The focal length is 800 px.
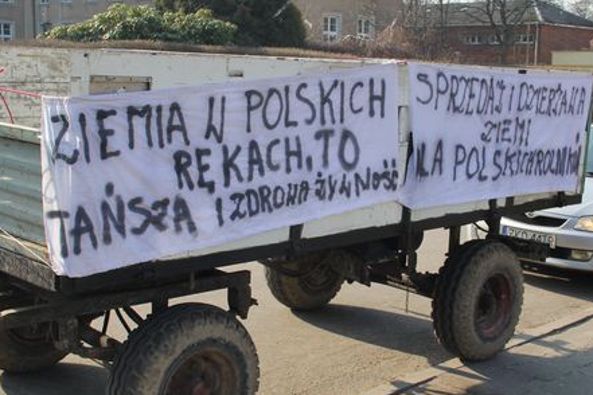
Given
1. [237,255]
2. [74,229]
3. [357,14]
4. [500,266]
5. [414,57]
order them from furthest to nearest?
[357,14], [414,57], [500,266], [237,255], [74,229]

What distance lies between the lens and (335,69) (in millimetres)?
4576

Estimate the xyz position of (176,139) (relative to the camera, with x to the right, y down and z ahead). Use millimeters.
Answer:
(-550, -269, 3685)

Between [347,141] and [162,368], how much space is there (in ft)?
5.26

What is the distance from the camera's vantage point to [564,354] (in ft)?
19.5

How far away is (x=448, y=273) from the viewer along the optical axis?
18.5 ft

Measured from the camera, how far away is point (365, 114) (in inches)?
179

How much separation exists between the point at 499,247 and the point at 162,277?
9.63 feet

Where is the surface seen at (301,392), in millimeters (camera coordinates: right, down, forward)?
(36, 1289, 5229)

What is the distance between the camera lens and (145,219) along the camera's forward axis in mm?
3566

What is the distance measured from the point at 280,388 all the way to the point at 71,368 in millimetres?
1458

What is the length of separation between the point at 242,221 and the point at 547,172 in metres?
2.99

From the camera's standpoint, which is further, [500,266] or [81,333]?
[500,266]

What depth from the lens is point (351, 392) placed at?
5.24 m

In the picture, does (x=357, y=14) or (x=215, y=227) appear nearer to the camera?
(x=215, y=227)

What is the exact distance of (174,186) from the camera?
3.68 meters

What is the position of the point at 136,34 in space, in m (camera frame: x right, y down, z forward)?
(-4.22, -4.31, 21.20)

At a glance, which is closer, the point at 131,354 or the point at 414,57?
the point at 131,354

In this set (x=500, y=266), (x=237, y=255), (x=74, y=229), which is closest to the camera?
(x=74, y=229)

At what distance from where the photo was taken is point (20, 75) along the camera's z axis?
6.66 meters

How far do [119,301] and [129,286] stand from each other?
0.10 m

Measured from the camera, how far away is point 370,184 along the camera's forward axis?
181 inches

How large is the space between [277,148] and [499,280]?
2.60 meters
